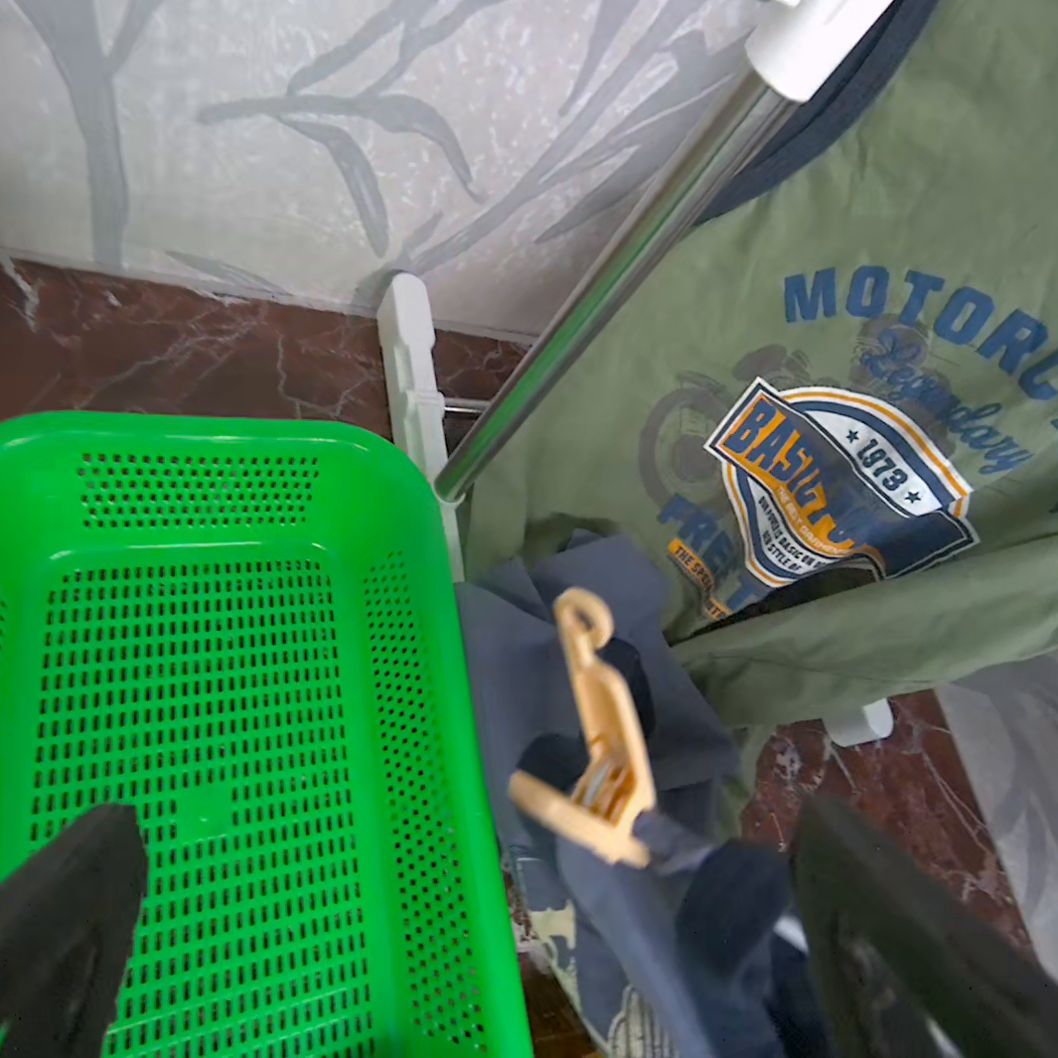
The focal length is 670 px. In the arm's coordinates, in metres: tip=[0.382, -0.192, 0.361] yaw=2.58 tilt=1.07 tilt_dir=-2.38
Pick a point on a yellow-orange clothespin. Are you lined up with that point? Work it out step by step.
Yellow-orange clothespin: pixel (600, 756)
Where the gripper would land, going straight down: (209, 883)
Error right in the picture ≈ 0.058 m
Error up in the picture ≈ 0.021 m
Picture right, in the arm's axes = (cos(yaw), sin(yaw)) = (cos(2.58), sin(2.58)) = (-0.846, 0.533)
Picture up, in the arm's axes = (-sin(yaw), cos(yaw)) = (-0.533, -0.846)
Move = error right × picture right + error up × picture up = 0.058 × (-0.846, 0.533) + 0.021 × (-0.533, -0.846) = (-0.060, 0.013) m
New position = tip + move = (0.382, -0.192) + (-0.060, 0.013) = (0.322, -0.179) m
Distance to move = √((-0.060)² + 0.013²) = 0.061 m
Lined up (within 0.02 m)? 0.061 ≥ 0.02, so no
